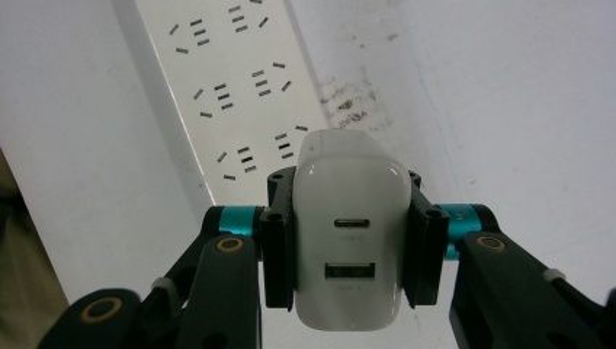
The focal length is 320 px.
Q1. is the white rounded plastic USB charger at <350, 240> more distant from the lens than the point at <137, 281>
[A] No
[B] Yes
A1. A

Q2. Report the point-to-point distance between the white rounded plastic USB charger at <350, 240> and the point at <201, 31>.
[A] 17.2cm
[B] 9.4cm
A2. A

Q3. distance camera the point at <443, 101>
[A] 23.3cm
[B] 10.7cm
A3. A

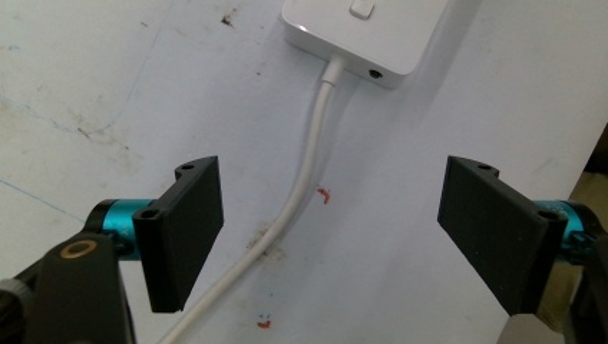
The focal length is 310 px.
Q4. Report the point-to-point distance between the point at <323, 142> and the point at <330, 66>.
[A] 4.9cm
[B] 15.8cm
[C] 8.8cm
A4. A

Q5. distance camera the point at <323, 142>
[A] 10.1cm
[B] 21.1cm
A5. B

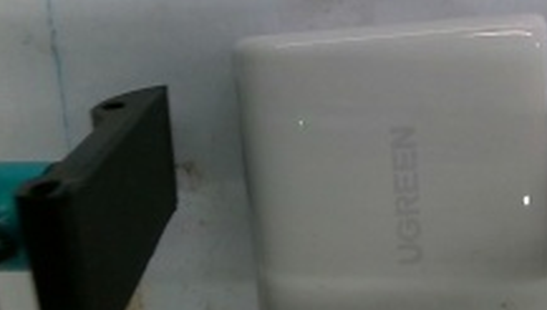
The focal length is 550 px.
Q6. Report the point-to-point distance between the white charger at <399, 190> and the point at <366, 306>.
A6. 1.8cm

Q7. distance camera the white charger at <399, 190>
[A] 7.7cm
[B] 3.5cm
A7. A

